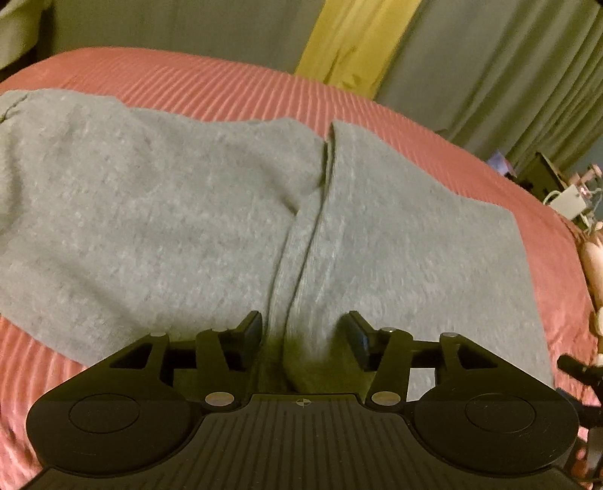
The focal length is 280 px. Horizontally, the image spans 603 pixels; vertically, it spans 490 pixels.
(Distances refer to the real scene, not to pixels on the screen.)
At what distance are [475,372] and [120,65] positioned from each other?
468 mm

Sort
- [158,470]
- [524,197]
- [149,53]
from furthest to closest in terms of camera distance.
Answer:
[524,197], [149,53], [158,470]

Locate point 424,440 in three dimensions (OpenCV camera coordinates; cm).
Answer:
(2.5, 3.9, 4.6)

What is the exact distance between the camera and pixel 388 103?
1049 millimetres

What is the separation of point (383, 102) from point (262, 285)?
3.840 feet

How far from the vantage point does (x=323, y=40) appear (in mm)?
841

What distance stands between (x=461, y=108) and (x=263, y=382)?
1348 mm

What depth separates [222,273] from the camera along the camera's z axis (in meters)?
0.145

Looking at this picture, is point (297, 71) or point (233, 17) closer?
point (233, 17)

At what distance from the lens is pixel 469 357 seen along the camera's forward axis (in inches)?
3.19

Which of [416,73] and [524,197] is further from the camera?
[416,73]

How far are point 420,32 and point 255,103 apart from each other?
948 millimetres

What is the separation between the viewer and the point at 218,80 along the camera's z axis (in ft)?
0.986

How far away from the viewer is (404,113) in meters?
1.082

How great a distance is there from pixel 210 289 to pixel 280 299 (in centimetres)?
3.7

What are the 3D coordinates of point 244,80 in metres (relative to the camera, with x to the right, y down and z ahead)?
(-0.082, -0.227, 0.319)

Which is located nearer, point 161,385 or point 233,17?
point 161,385

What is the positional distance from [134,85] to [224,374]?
1.125 feet

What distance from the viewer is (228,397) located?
61mm

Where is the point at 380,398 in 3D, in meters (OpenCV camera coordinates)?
(0.018, 0.036, 0.061)

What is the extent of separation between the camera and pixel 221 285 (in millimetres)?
141

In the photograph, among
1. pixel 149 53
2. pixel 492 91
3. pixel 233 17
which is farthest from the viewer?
pixel 492 91

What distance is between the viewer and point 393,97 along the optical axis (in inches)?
40.35
